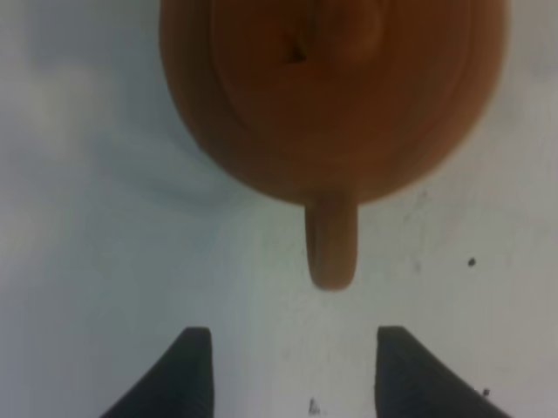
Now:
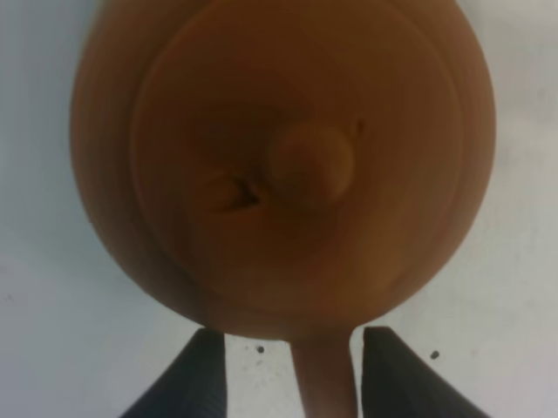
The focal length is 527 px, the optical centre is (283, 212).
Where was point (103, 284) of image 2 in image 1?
[187, 194]
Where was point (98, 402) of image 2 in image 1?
[181, 299]
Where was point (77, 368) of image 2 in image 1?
[164, 268]
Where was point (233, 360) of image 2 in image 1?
[293, 264]
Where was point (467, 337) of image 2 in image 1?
[502, 247]
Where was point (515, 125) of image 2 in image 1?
[542, 49]
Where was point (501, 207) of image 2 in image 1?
[531, 125]
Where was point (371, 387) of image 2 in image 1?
on the gripper
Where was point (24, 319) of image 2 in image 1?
[124, 223]
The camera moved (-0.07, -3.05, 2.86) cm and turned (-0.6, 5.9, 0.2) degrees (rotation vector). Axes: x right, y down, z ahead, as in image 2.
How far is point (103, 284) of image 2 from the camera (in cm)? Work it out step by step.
Same point in image 1: (187, 194)
Lens distortion: small
With the camera's turn undone = (187, 194) rotated by (0.6, -5.9, -0.2) degrees = (130, 188)
Disparity in y = 188 − 284 = -96 px
Pixels from centre = 188 − 212 = -24 px
Depth = (focal length × move down − pixels from centre × move ahead) / disparity = (527 × (-3.05) − (-24) × 2.86) / (-96) = (-1607.35 − (-68.64)) / (-96) = -1538.71 / (-96) = 16.0 cm
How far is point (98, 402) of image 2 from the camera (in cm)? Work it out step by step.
Same point in image 1: (181, 299)
Lens distortion: small
With the camera's turn undone = (181, 299) rotated by (0.6, -5.9, -0.2) degrees = (124, 296)
Disparity in y = 296 − 402 = -106 px
Pixels from centre = 296 − 212 = 84 px
Depth = (focal length × move down − pixels from centre × move ahead) / disparity = (527 × (-3.05) − 84 × 2.86) / (-106) = (-1607.35 − 240.24) / (-106) = -1847.59 / (-106) = 17.4 cm
